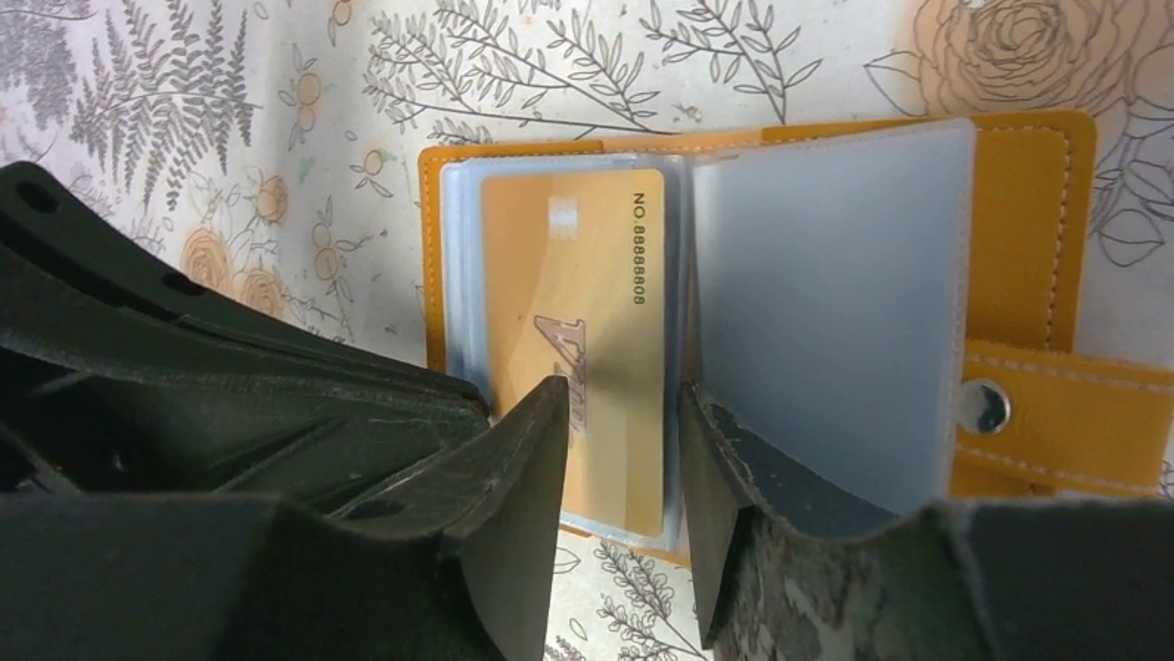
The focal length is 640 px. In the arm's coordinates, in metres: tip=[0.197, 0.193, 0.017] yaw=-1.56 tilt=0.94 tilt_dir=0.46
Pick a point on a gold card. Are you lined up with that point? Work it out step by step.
Gold card: pixel (574, 225)
Where the gripper would land, going straight down: (622, 392)
Error right in the image ~ -0.011 m
Error up in the image ~ 0.039 m
Image right, in the arm's axes = (cos(yaw), sin(yaw)) = (cos(-1.56), sin(-1.56)) = (0.011, -1.000)
Image up, in the arm's axes = (-sin(yaw), cos(yaw)) = (1.000, 0.011)
Move = error right * image right + error up * image up = -0.011 * (0.011, -1.000) + 0.039 * (1.000, 0.011) = (0.039, 0.011) m
Goal = tip + move = (0.197, 0.193) + (0.039, 0.011) = (0.236, 0.204) m
Distance to move = sqrt(0.039**2 + 0.011**2) = 0.041 m
Lined up (within 0.02 m)? 0.041 >= 0.02, so no
